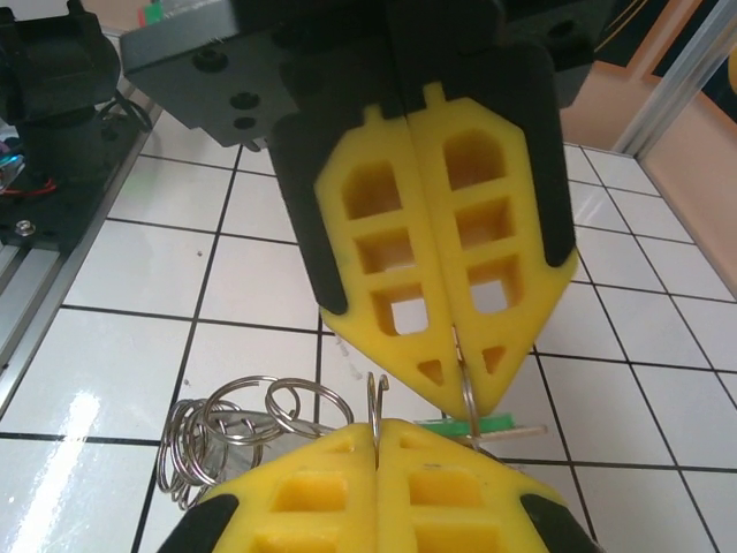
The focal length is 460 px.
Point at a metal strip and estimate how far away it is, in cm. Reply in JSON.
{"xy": [705, 52], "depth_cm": 65.6}
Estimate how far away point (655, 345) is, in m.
0.461
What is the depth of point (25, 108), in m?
0.339
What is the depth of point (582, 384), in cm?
40.6
